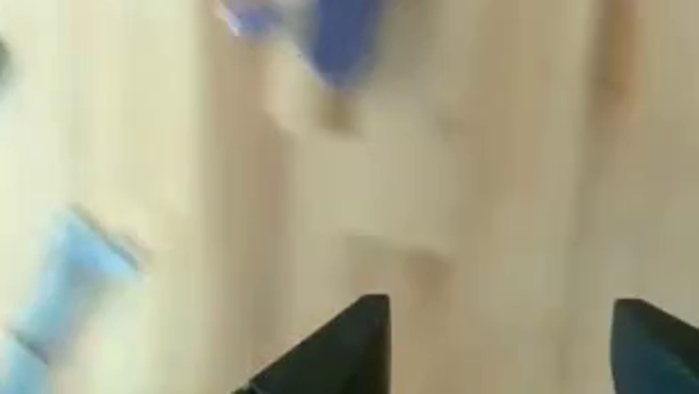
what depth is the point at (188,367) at 14.3 inches
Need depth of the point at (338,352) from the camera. 3.4 inches
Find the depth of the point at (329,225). 12.1 inches
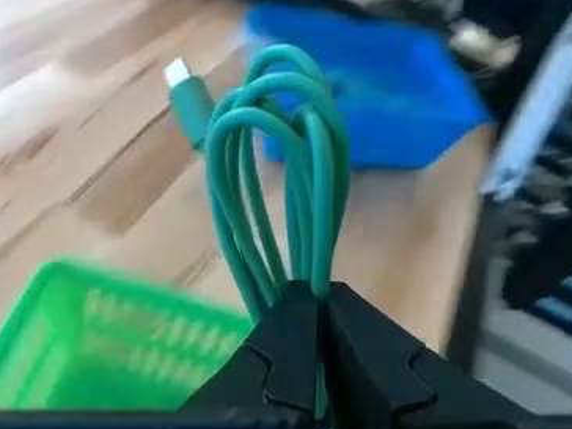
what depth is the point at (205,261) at 11.2 inches
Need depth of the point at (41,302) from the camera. 7.2 inches
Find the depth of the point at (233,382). 2.5 inches
